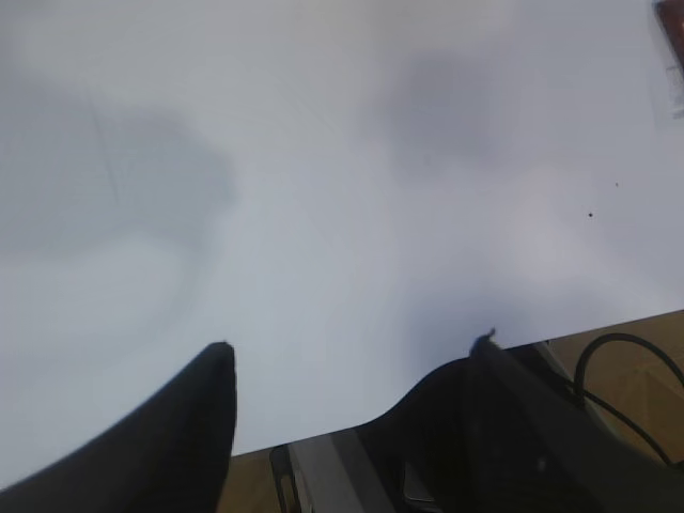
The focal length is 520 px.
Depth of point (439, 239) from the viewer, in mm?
303 mm.
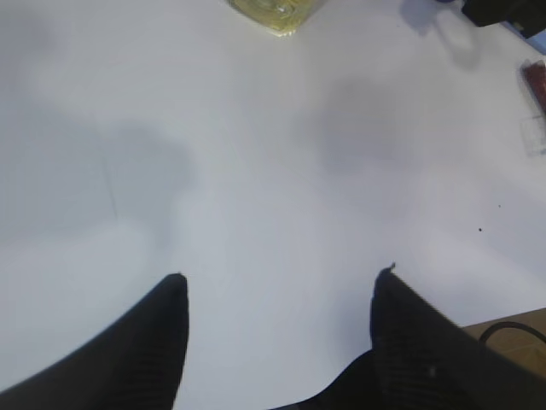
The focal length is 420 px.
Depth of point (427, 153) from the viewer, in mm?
319 mm.
